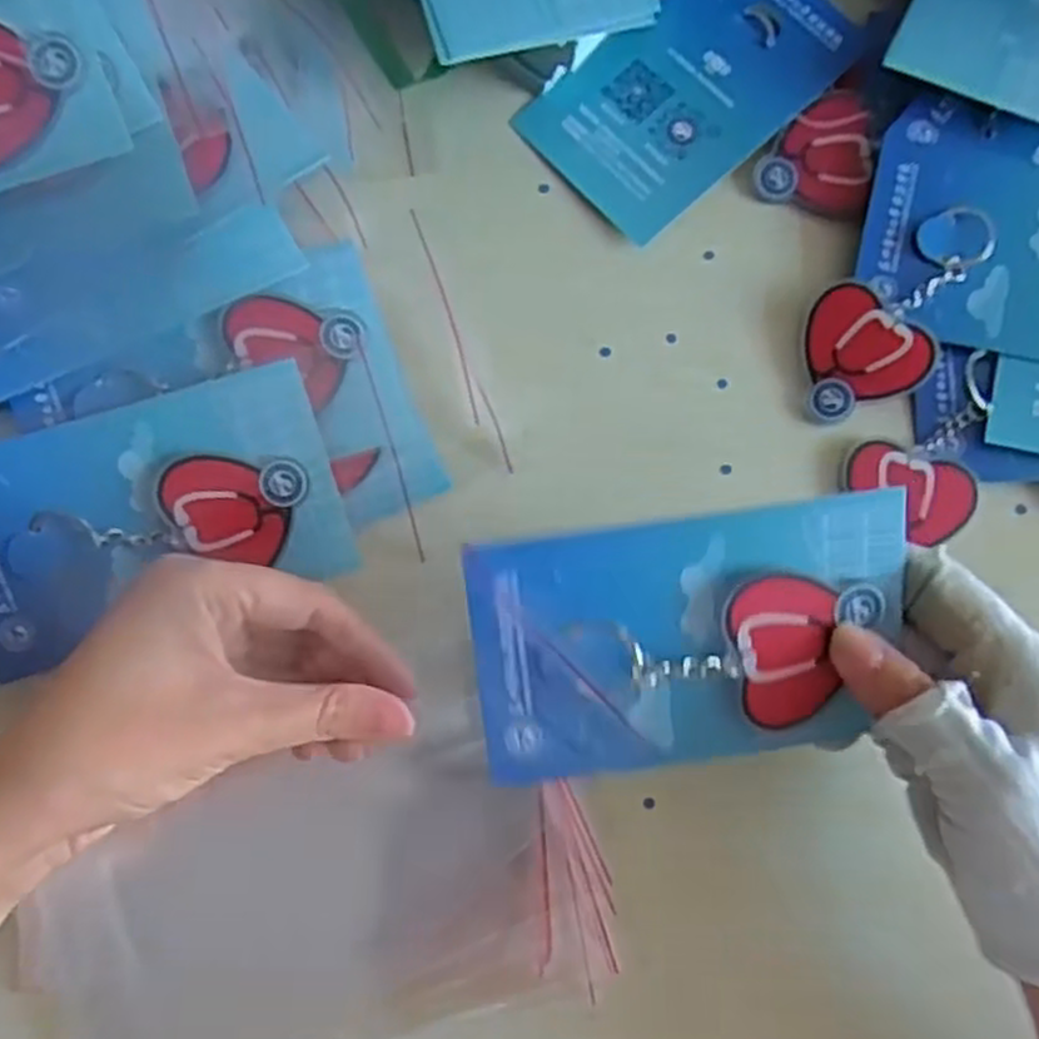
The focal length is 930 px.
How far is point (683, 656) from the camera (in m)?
0.282
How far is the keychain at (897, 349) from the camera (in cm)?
37.0
